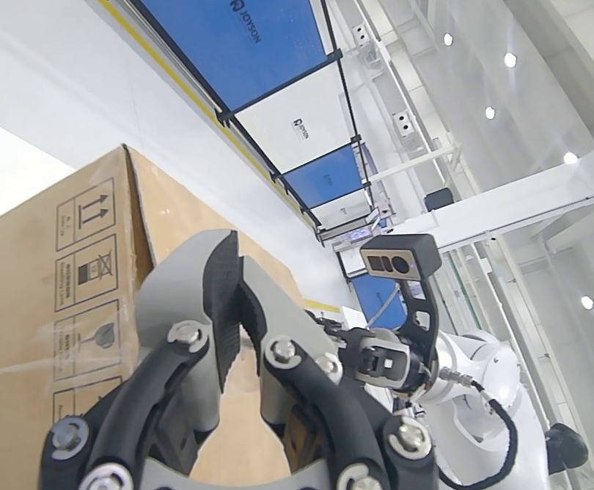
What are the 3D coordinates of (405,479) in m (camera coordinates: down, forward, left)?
(0.044, 0.067, -0.021)

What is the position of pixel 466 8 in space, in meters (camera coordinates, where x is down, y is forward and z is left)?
(-3.855, 6.095, -2.750)

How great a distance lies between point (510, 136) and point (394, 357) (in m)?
6.921

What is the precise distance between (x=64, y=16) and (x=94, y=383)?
190.6 centimetres

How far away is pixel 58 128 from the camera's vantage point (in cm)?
116.3

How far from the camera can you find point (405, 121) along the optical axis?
240.59 inches

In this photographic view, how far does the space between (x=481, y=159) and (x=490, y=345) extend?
6.850m

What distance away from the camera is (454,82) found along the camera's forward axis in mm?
6741

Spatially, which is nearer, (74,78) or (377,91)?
(74,78)

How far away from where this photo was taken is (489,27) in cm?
594.5

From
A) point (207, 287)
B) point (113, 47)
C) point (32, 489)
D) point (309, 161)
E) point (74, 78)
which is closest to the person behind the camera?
point (207, 287)

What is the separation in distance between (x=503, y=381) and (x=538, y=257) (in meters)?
6.952

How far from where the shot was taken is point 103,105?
149.7 cm

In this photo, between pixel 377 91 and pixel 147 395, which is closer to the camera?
pixel 147 395

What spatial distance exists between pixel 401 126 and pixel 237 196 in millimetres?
4161

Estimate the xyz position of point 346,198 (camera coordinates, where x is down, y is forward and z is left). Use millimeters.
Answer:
(-715, 5648, -753)

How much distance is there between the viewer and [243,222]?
9.408ft

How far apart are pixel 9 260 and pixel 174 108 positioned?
2339mm

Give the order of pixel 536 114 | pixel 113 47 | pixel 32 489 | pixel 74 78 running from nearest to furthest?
pixel 32 489, pixel 74 78, pixel 113 47, pixel 536 114

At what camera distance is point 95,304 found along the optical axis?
167 millimetres

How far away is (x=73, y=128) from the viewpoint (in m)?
1.244

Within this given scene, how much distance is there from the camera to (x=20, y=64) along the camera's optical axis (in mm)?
1080

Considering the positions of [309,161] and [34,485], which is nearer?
[34,485]
